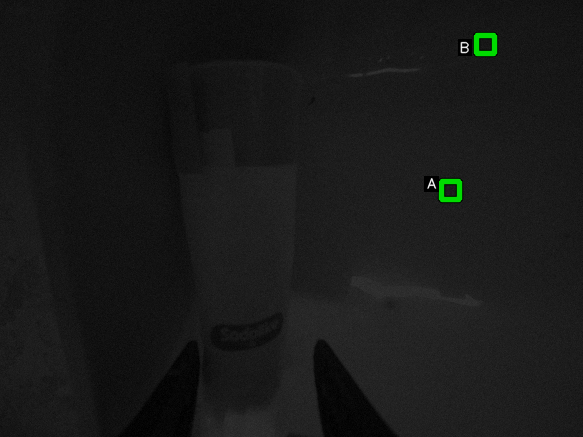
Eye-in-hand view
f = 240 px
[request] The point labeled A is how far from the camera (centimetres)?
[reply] 11.8 cm
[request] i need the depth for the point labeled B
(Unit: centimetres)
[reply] 10.2 cm
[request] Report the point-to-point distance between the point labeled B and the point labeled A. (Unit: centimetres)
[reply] 5.2 cm
